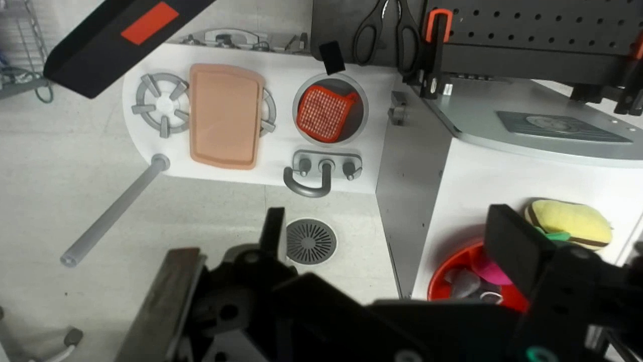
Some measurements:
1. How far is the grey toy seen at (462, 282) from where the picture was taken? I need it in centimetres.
45.9 centimetres
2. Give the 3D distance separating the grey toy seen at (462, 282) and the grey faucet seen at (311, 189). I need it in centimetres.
34.8 centimetres
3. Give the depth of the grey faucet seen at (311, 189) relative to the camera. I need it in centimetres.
72.6 centimetres
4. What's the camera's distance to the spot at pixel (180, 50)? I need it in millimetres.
755 millimetres
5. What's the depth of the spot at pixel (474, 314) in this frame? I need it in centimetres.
9.1 centimetres
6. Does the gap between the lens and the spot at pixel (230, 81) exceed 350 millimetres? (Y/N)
Y
